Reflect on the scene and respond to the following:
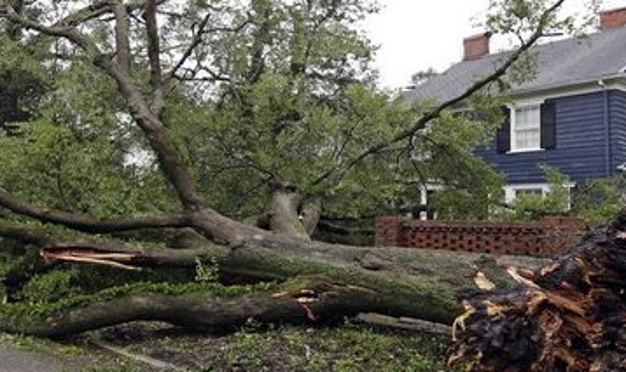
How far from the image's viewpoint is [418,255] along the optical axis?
5988mm

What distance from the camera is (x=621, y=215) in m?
3.85

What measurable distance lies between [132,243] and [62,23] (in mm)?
4875

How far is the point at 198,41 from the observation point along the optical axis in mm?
11242

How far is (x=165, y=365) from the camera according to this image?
5.18 metres

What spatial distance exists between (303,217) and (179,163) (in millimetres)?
2836

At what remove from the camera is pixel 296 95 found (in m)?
10.8

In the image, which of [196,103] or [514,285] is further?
[196,103]

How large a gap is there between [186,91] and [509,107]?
8.76 meters

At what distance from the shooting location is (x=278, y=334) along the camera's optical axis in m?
5.69

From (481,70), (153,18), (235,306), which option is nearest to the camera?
(235,306)

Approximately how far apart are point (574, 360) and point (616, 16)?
18.8m

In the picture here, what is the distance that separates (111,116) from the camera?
9364 mm

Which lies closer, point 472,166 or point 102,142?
point 102,142

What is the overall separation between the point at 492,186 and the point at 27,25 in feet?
24.5

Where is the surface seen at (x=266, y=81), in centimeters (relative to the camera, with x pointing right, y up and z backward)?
(-72, 161, -1024)

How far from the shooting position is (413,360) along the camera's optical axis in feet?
16.0

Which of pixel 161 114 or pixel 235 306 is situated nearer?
pixel 235 306

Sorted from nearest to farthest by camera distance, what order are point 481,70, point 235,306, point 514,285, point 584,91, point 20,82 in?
point 514,285
point 235,306
point 20,82
point 584,91
point 481,70

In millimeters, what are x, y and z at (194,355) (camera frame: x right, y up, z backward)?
(-965, -1385, -5354)

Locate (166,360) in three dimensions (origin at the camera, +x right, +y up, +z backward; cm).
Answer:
(-120, -143, -536)

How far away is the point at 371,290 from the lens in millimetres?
5810

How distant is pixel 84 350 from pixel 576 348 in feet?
14.0
